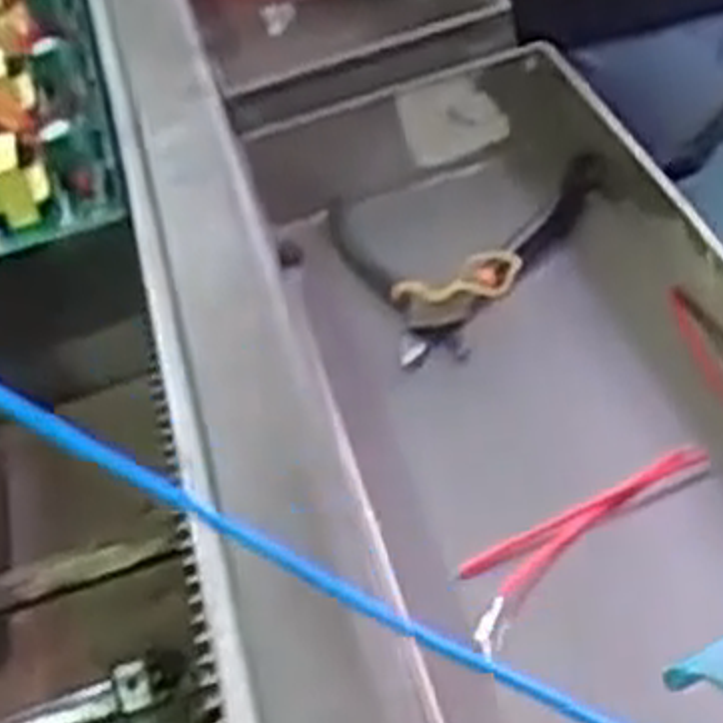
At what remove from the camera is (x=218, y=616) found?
449 millimetres

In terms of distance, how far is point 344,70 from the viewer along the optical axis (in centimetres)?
80.0

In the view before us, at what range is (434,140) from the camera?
75.6cm

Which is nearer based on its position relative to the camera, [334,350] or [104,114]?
[334,350]

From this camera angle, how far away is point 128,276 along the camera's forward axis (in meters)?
0.746

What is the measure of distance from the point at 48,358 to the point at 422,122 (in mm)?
240

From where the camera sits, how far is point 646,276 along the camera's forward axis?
659 mm

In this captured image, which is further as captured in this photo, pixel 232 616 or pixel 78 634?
pixel 78 634

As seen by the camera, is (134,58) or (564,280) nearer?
(564,280)

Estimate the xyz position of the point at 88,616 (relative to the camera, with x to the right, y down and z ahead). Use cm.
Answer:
(-10.7, 10.1, 62.0)

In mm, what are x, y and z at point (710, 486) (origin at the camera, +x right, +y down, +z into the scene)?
(122, 43, 533)

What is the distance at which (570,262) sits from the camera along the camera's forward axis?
0.665m

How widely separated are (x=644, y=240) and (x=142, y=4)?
1.053ft

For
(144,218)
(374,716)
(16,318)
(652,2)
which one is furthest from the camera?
(652,2)

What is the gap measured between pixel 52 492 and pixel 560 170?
0.938 ft

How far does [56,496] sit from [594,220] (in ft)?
0.920

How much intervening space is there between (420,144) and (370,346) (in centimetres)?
14.2

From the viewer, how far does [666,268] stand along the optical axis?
659 mm

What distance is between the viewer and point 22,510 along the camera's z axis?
2.463ft

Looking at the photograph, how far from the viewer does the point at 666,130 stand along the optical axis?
1237mm

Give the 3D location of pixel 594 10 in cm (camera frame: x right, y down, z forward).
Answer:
(16.1, -24.0, 108.5)

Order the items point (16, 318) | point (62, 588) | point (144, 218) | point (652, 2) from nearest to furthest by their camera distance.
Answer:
point (62, 588) → point (144, 218) → point (16, 318) → point (652, 2)

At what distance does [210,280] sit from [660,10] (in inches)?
25.34
